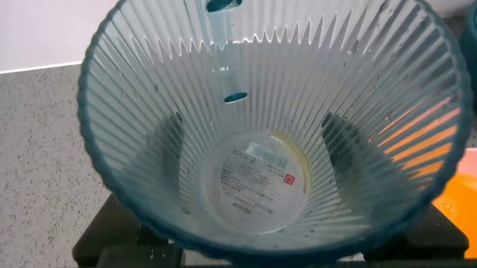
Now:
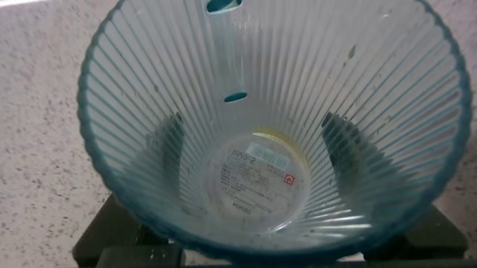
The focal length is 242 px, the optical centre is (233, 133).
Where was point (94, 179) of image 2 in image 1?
hidden
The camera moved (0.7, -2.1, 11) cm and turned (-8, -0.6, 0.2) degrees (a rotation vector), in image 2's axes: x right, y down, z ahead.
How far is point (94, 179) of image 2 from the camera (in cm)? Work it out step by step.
Match in image 1: hidden, so can't triangulate
Depth ≈ 20.9 cm
